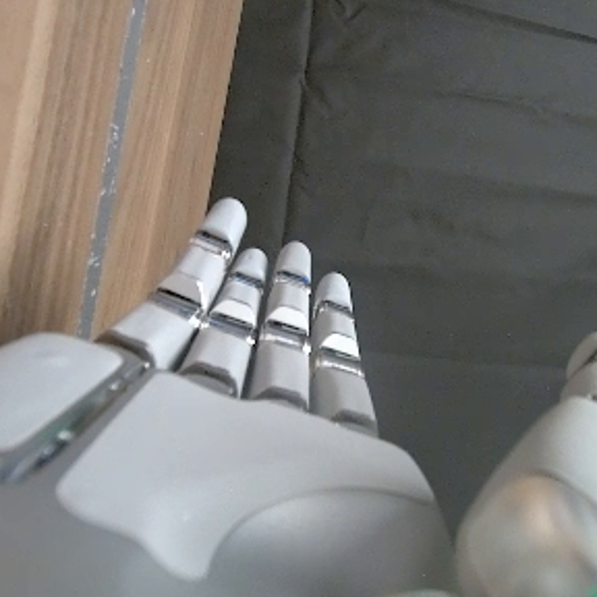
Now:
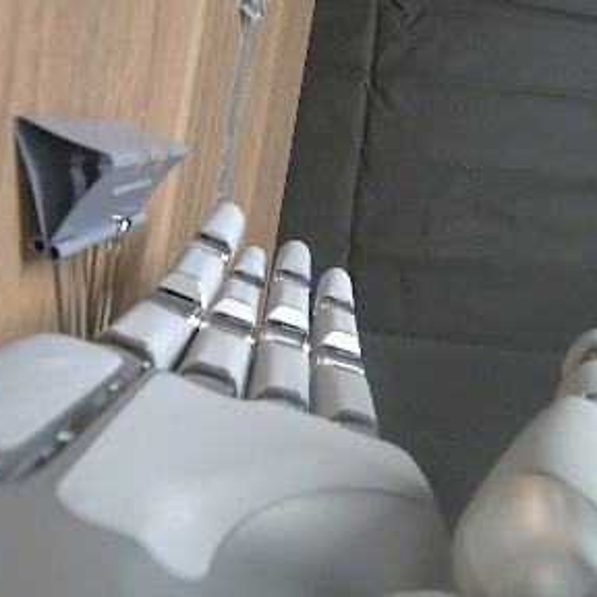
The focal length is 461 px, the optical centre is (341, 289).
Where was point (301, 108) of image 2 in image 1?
[230, 102]
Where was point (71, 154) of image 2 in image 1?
out of view
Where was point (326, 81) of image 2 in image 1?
[257, 74]
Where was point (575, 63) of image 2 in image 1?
[513, 69]
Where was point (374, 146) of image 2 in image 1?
[308, 145]
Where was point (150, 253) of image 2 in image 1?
out of view
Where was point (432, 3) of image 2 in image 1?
out of view
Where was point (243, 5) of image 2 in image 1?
out of view
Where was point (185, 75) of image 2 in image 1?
[32, 42]
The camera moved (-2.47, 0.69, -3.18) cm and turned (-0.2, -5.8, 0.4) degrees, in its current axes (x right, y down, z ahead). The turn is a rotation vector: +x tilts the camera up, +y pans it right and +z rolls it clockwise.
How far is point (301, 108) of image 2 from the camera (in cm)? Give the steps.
Same point in image 1: (230, 102)
Lens distortion: small, but non-square pixels can throw off triangulation
Estimated depth ~ 56.1 cm
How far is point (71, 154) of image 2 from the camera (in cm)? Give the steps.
Same point in image 1: out of view, so can't triangulate
Estimated depth ~ 11.5 cm
